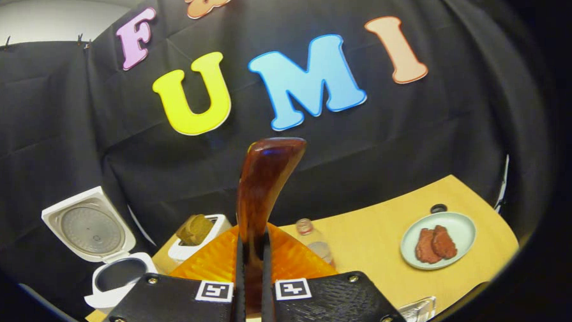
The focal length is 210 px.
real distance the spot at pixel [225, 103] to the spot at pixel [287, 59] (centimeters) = 28.8
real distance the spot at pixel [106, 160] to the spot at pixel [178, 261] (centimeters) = 84.7
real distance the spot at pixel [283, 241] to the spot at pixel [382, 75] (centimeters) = 71.2
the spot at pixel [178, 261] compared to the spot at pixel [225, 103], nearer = spot at pixel [178, 261]
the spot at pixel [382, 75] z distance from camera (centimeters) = 60.9
